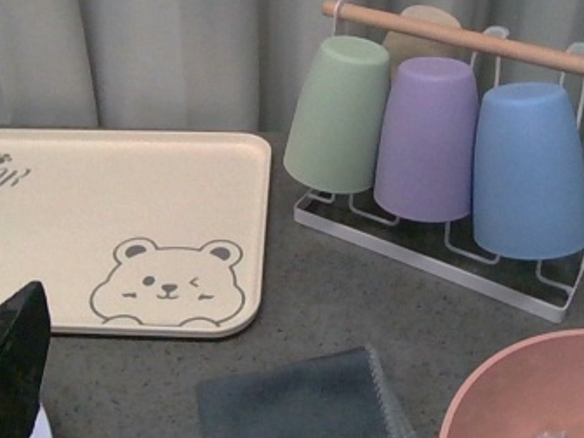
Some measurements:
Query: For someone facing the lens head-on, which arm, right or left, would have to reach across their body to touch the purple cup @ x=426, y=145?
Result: right
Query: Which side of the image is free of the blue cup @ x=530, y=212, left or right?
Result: left
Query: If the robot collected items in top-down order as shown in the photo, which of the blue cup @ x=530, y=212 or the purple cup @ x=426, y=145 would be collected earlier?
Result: the purple cup
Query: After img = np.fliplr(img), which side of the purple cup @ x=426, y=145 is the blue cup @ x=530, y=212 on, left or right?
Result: left
